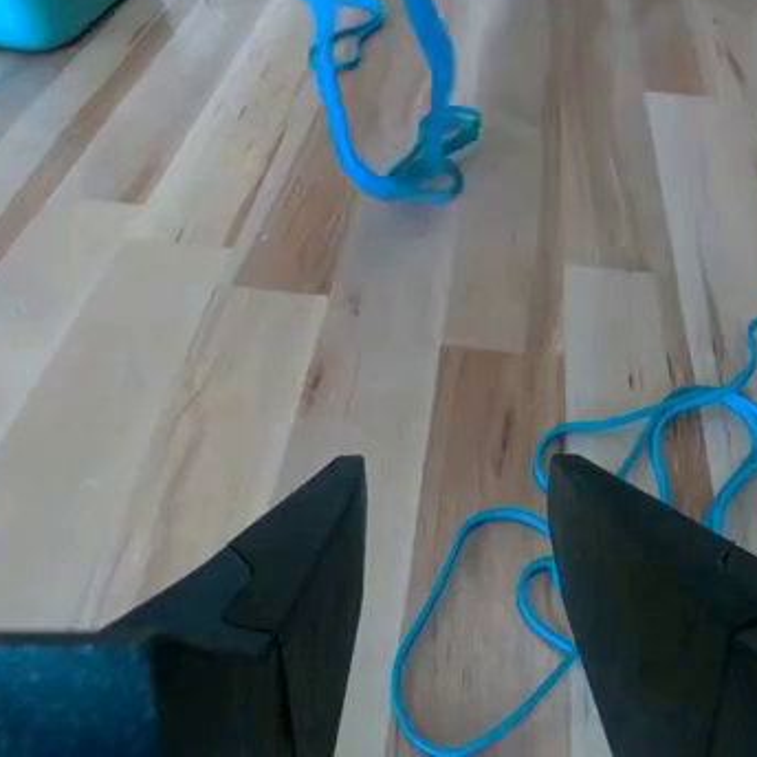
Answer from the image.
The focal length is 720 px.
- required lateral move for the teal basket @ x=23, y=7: Left.
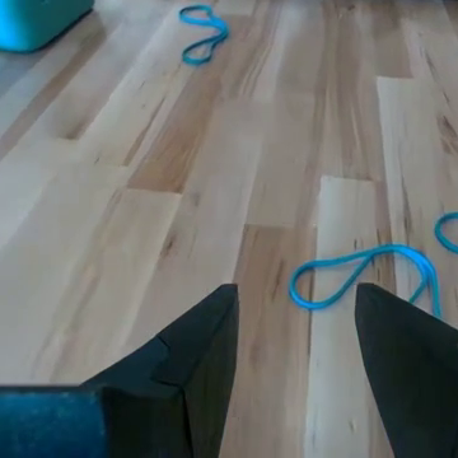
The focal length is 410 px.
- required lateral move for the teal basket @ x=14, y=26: Left.
